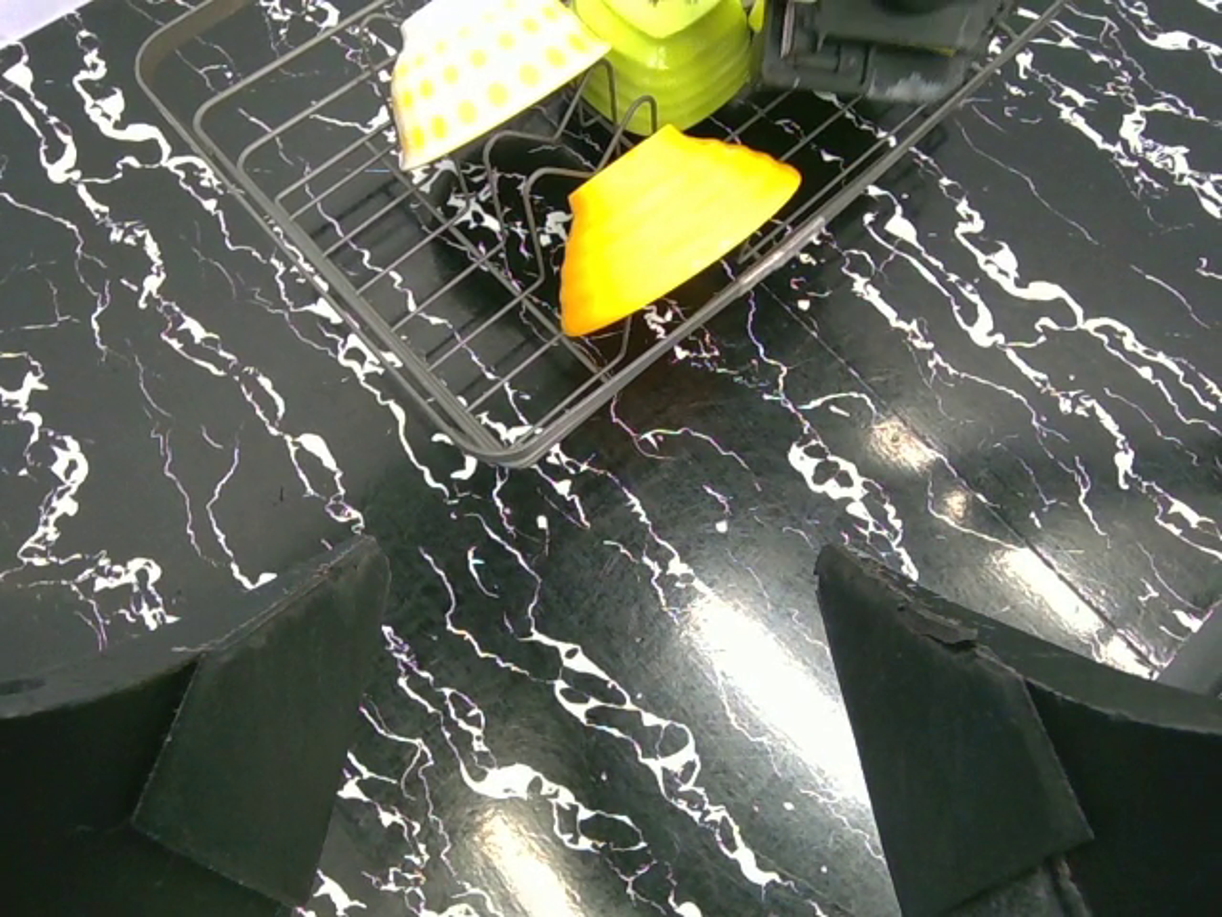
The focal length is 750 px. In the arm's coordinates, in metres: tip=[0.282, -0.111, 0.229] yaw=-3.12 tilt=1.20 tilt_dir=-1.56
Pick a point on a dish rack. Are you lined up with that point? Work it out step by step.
Dish rack: pixel (434, 258)
Spot straight below the gripper: (599, 655)
Offset right in the image ≈ -0.095 m
Offset up in the image ≈ 0.215 m
Image right, in the arm's axes = (cos(yaw), sin(yaw)) = (cos(-3.12), sin(-3.12)) = (-1.000, -0.022)
Image up, in the arm's axes = (-sin(yaw), cos(yaw)) = (0.022, -1.000)
Move = offset right × image right + offset up × image up = -0.095 × (-1.000, -0.022) + 0.215 × (0.022, -1.000) = (0.100, -0.213) m
Goal = tip + move = (0.282, -0.111) + (0.100, -0.213) = (0.382, -0.324) m
Length of the move = √(0.100² + (-0.213)²) = 0.235 m
Lined up (within 0.02 m)? 0.235 ≥ 0.02, so no
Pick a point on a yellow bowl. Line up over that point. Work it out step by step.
Yellow bowl: pixel (680, 199)
Spot straight below the gripper: (599, 655)
Offset right in the image ≈ 0.031 m
Offset up in the image ≈ 0.170 m
Image right, in the arm's axes = (cos(yaw), sin(yaw)) = (cos(-3.12), sin(-3.12)) = (-1.000, -0.022)
Image up, in the arm's axes = (-sin(yaw), cos(yaw)) = (0.022, -1.000)
Move = offset right × image right + offset up × image up = 0.031 × (-1.000, -0.022) + 0.170 × (0.022, -1.000) = (-0.027, -0.171) m
Goal = tip + move = (0.282, -0.111) + (-0.027, -0.171) = (0.255, -0.282) m
Length of the move = √((-0.027)² + (-0.171)²) = 0.173 m
Already lined up (within 0.02 m)? 0.173 ≥ 0.02, so no
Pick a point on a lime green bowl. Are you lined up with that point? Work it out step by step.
Lime green bowl: pixel (680, 52)
Spot straight below the gripper: (599, 655)
Offset right in the image ≈ 0.038 m
Offset up in the image ≈ 0.298 m
Image right, in the arm's axes = (cos(yaw), sin(yaw)) = (cos(-3.12), sin(-3.12)) = (-1.000, -0.022)
Image up, in the arm's axes = (-sin(yaw), cos(yaw)) = (0.022, -1.000)
Move = offset right × image right + offset up × image up = 0.038 × (-1.000, -0.022) + 0.298 × (0.022, -1.000) = (-0.031, -0.299) m
Goal = tip + move = (0.282, -0.111) + (-0.031, -0.299) = (0.251, -0.410) m
Length of the move = √((-0.031)² + (-0.299)²) = 0.301 m
Lined up (within 0.02 m)? 0.301 ≥ 0.02, so no
